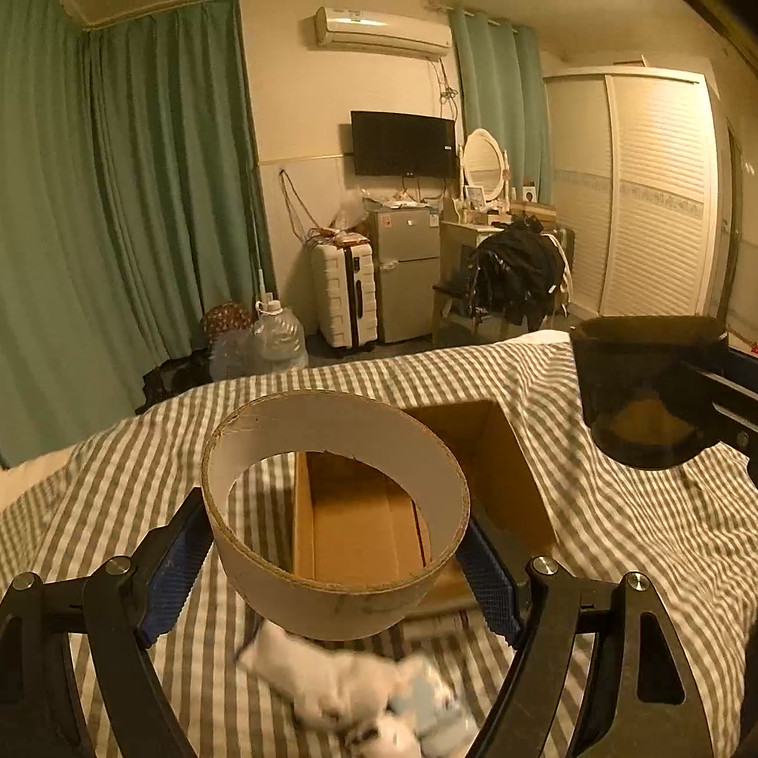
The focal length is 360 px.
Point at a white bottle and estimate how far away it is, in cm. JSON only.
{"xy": [277, 330], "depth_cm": 160.7}
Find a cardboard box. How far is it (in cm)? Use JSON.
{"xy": [358, 530], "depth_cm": 37.3}
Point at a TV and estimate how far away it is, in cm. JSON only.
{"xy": [390, 143], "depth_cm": 175.1}
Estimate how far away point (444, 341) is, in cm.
187.3
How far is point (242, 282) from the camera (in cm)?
213.0
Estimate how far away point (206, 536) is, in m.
0.096
